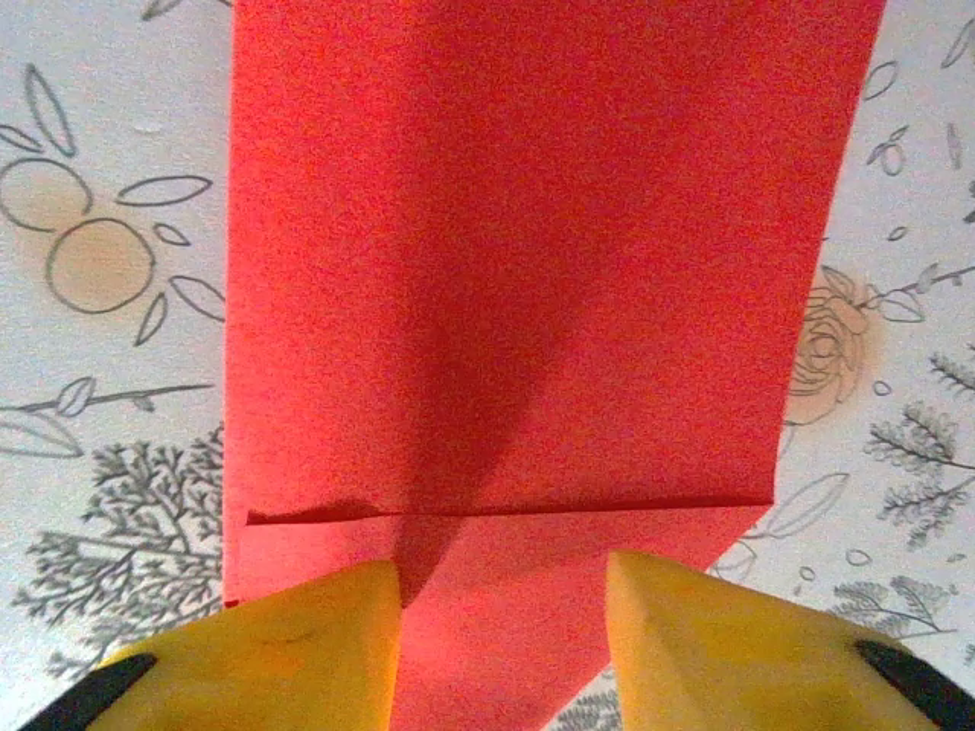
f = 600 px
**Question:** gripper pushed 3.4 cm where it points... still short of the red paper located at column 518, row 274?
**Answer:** No

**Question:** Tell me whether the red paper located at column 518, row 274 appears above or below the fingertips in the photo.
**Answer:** Above

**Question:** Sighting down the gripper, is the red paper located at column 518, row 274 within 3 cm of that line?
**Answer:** No

